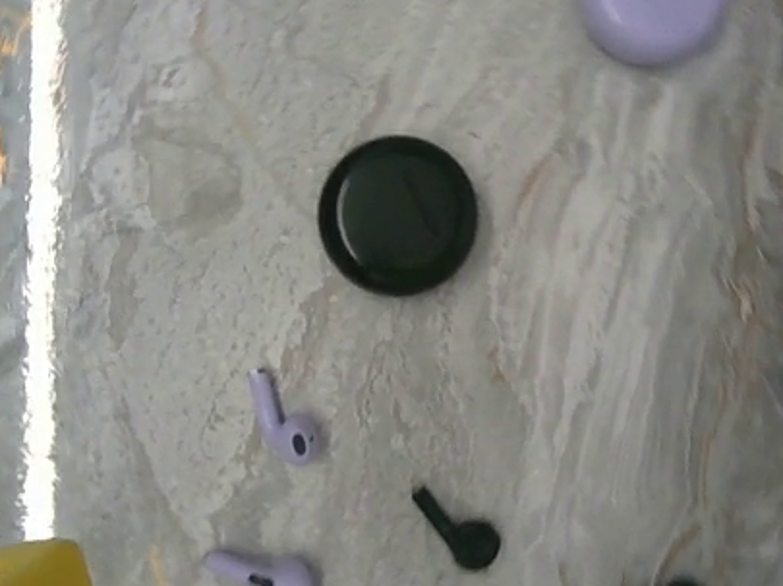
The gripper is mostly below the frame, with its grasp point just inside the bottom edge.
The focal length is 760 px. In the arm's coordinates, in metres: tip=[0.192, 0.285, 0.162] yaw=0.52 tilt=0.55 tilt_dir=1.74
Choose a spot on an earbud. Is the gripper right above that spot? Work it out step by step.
Earbud: at (292, 436)
Spot straight below the gripper: (363, 418)
Offset right in the image: about -0.022 m
Offset up in the image: about -0.005 m
Image right, in the arm's axes = (cos(yaw), sin(yaw)) = (cos(0.52), sin(0.52)) = (0.868, 0.497)
Image up, in the arm's axes = (-sin(yaw), cos(yaw)) = (-0.497, 0.868)
Move = offset right * image right + offset up * image up = -0.022 * (0.868, 0.497) + (-0.005) * (-0.497, 0.868) = (-0.017, -0.015) m
New position = tip + move = (0.192, 0.285) + (-0.017, -0.015) = (0.175, 0.270) m
Distance to move = sqrt((-0.017)^2 + (-0.015)^2) = 0.023 m
Lined up (within 0.02 m)? 0.023 >= 0.02, so no
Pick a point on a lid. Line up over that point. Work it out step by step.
Lid: at (397, 211)
Spot straight below the gripper: (363, 418)
Offset right in the image: about 0.008 m
Offset up in the image: about 0.064 m
Image right, in the arm's axes = (cos(yaw), sin(yaw)) = (cos(0.52), sin(0.52)) = (0.868, 0.497)
Image up, in the arm's axes = (-sin(yaw), cos(yaw)) = (-0.497, 0.868)
Move = offset right * image right + offset up * image up = 0.008 * (0.868, 0.497) + 0.064 * (-0.497, 0.868) = (-0.025, 0.060) m
New position = tip + move = (0.192, 0.285) + (-0.025, 0.060) = (0.167, 0.345) m
Distance to move = sqrt((-0.025)^2 + 0.060^2) = 0.065 m
Lined up before moving (within 0.02 m)? 0.065 >= 0.02, so no
